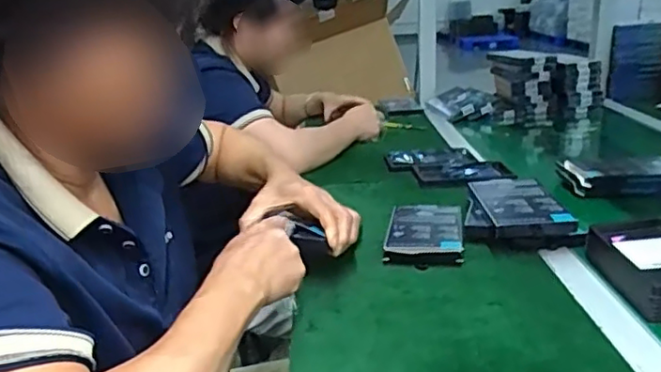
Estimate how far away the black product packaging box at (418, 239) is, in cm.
80.7
